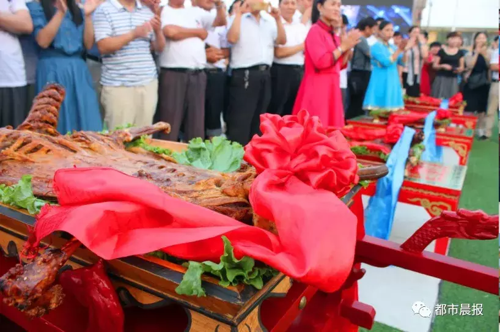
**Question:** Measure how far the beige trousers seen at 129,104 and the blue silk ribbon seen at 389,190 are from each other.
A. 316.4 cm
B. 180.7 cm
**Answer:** B

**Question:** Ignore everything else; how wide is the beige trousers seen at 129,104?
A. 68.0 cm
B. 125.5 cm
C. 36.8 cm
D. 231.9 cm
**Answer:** C

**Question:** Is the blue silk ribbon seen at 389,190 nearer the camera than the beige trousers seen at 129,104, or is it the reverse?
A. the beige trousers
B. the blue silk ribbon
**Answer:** B

